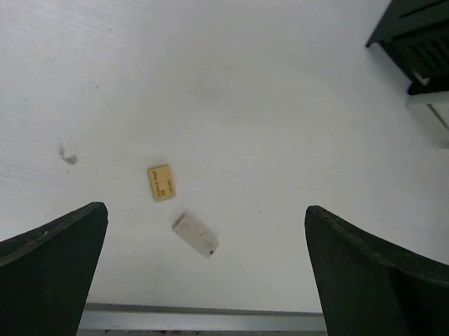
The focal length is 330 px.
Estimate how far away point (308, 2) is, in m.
0.39
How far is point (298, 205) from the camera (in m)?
0.41
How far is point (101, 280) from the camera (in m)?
0.33
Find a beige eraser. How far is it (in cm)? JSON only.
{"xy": [161, 175], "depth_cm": 32.9}
